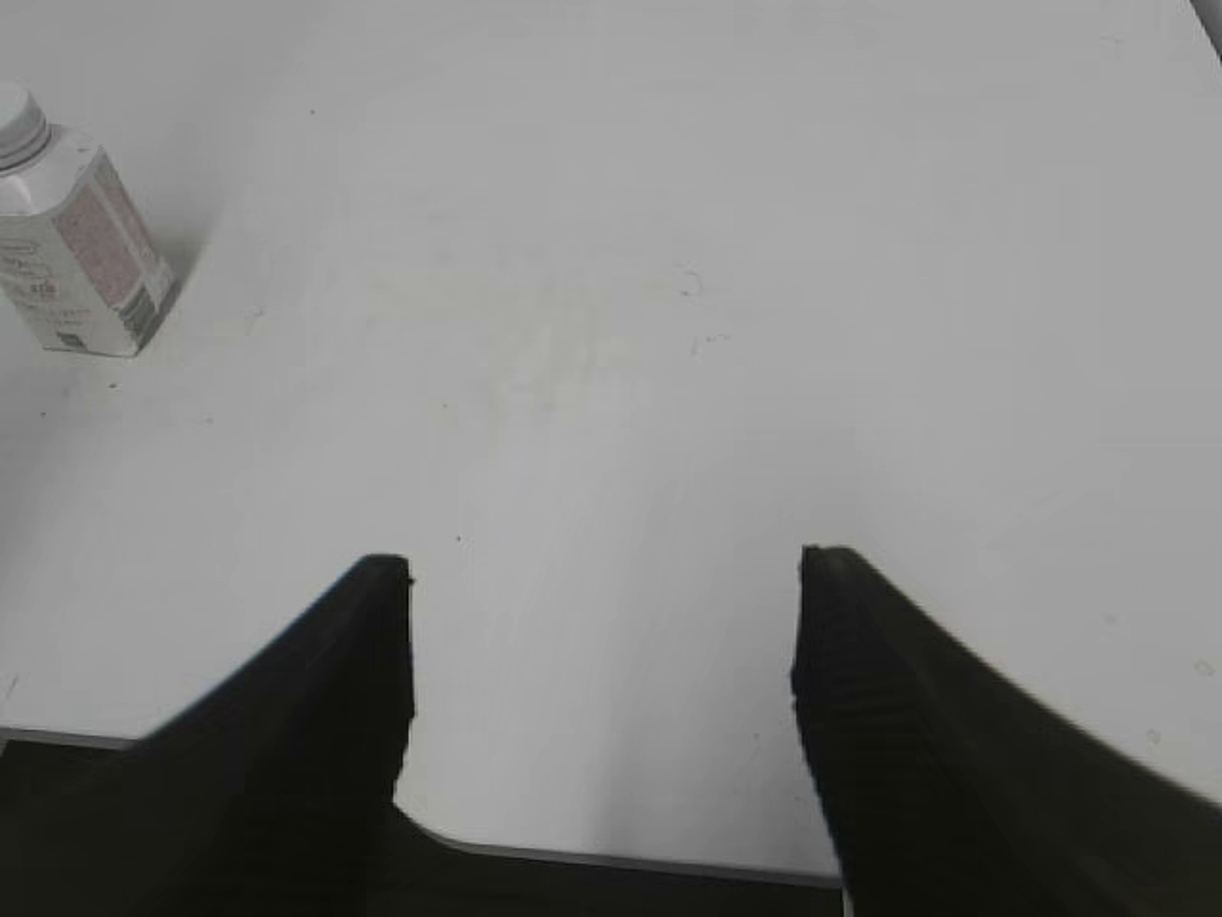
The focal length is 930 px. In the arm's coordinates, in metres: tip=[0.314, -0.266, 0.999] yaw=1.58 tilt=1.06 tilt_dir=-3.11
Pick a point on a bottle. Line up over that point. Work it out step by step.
Bottle: pixel (86, 277)
Spot straight below the gripper: (620, 910)
Gap right in the image ≈ -0.217 m
Gap up in the image ≈ 0.233 m
Image right, in the arm's axes = (cos(yaw), sin(yaw)) = (cos(1.58), sin(1.58)) = (-0.009, 1.000)
Image up, in the arm's axes = (-sin(yaw), cos(yaw)) = (-1.000, -0.009)
Move = gap right × image right + gap up × image up = -0.217 × (-0.009, 1.000) + 0.233 × (-1.000, -0.009) = (-0.231, -0.219) m
Target = tip + move = (0.314, -0.266) + (-0.231, -0.219) = (0.083, -0.485) m
Length of the move = √((-0.231)² + (-0.219)²) = 0.318 m
Lined up before moving (within 0.02 m)? 0.318 ≥ 0.02, so no
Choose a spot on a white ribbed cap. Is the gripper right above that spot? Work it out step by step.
White ribbed cap: pixel (23, 123)
Spot straight below the gripper: (620, 910)
Gap right in the image ≈ -0.224 m
Gap up in the image ≈ 0.261 m
Image right, in the arm's axes = (cos(yaw), sin(yaw)) = (cos(1.58), sin(1.58)) = (-0.009, 1.000)
Image up, in the arm's axes = (-sin(yaw), cos(yaw)) = (-1.000, -0.009)
Move = gap right × image right + gap up × image up = -0.224 × (-0.009, 1.000) + 0.261 × (-1.000, -0.009) = (-0.259, -0.226) m
Target = tip + move = (0.314, -0.266) + (-0.259, -0.226) = (0.055, -0.492) m
Length of the move = √((-0.259)² + (-0.226)²) = 0.344 m
Lined up (within 0.02 m)? 0.344 ≥ 0.02, so no
